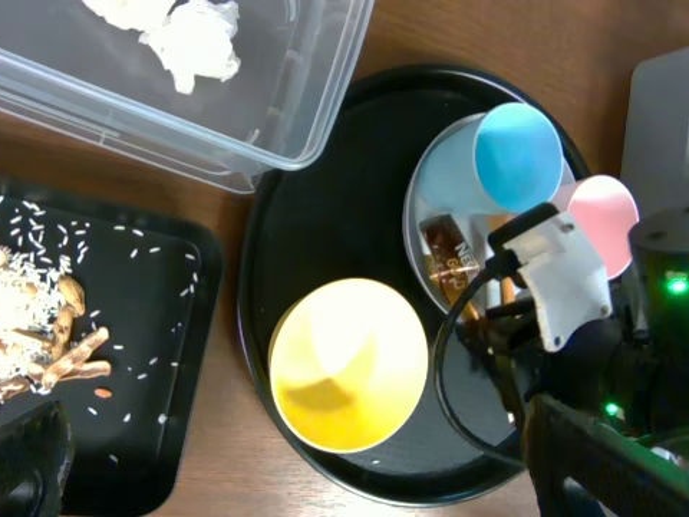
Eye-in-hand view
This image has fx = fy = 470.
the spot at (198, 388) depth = 32.8 cm
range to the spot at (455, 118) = 41.5 cm
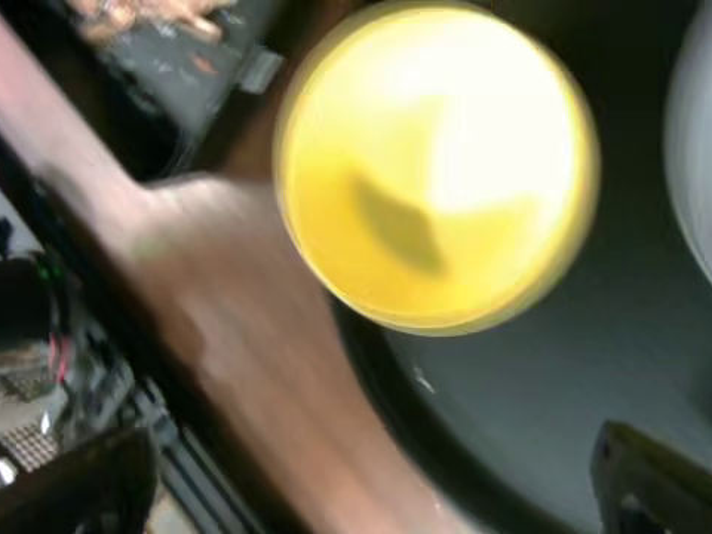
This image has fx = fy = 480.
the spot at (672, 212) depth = 18.6 cm
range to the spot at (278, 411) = 29.9 cm
